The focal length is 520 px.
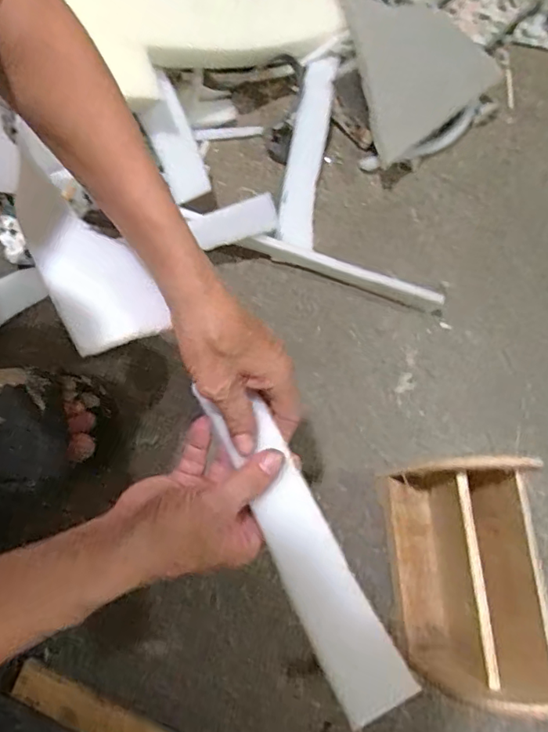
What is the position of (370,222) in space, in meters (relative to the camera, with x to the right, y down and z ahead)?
(0.118, -0.188, 0.660)

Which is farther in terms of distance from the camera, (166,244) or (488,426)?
(488,426)

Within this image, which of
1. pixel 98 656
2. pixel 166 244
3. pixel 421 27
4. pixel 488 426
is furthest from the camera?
pixel 421 27

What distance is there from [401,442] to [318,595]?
0.27m

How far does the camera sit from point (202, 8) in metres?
0.56

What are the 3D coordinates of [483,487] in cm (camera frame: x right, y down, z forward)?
(17.7, 10.0, 49.9)

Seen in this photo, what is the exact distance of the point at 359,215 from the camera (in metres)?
0.66

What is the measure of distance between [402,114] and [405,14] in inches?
5.68

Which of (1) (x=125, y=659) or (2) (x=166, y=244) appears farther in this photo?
(1) (x=125, y=659)

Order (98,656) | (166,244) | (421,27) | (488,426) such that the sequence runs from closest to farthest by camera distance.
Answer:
(166,244) → (98,656) → (488,426) → (421,27)

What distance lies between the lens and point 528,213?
69.8 cm

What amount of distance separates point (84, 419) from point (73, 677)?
0.24 meters

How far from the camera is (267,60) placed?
24.57 inches

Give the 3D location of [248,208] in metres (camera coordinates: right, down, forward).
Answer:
(-0.031, -0.175, 0.549)

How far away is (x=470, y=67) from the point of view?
0.67 m

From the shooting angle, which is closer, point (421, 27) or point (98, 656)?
point (98, 656)

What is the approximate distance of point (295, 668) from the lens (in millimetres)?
538

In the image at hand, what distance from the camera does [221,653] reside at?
535mm

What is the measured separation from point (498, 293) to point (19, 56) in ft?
1.90

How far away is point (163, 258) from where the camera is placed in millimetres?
320

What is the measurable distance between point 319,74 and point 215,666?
0.70 metres

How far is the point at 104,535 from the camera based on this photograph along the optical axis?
0.33 meters

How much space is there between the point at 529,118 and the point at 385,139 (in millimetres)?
231
